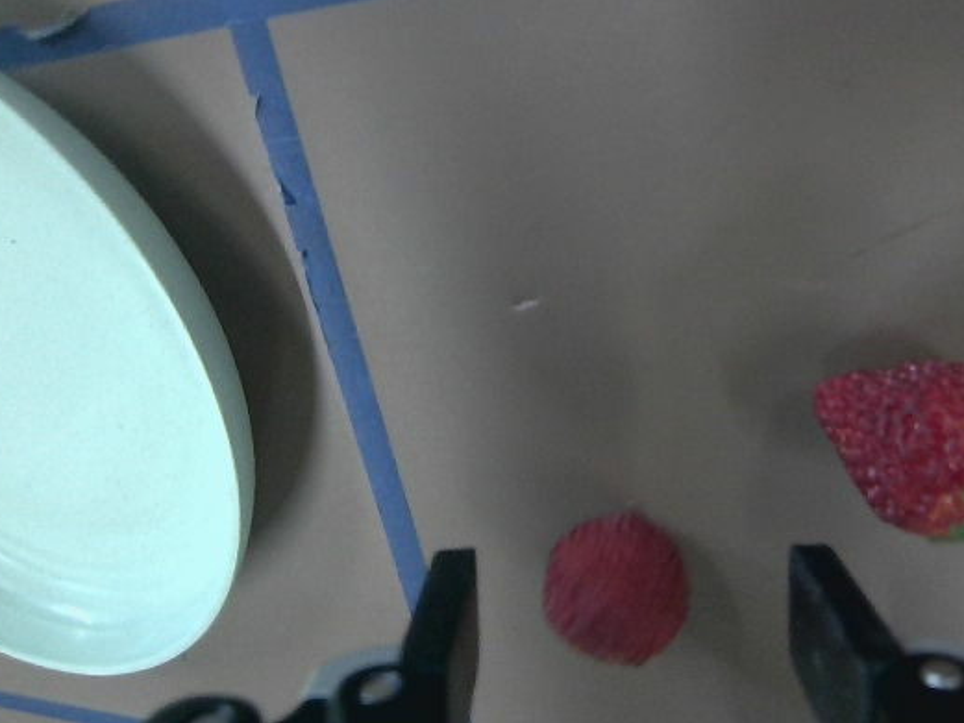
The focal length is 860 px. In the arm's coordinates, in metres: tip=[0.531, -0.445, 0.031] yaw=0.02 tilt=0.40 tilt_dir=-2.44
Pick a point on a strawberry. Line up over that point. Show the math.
Strawberry: pixel (931, 442)
Spot straight below the gripper: (673, 484)
Offset right in the picture ≈ 0.049 m
Offset up in the picture ≈ 0.034 m
Picture right, in the arm's axes = (cos(yaw), sin(yaw)) = (cos(0.02), sin(0.02)) = (1.000, 0.020)
Picture up, in the arm's axes = (-sin(yaw), cos(yaw)) = (-0.020, 1.000)
Move = offset right × picture right + offset up × picture up = 0.049 × (1.000, 0.020) + 0.034 × (-0.020, 1.000) = (0.048, 0.035) m
New position = tip + move = (0.531, -0.445) + (0.048, 0.035) = (0.579, -0.410) m
Length of the move = √(0.048² + 0.035²) = 0.059 m
Lined up to begin with (within 0.02 m)? 0.059 ≥ 0.02, so no
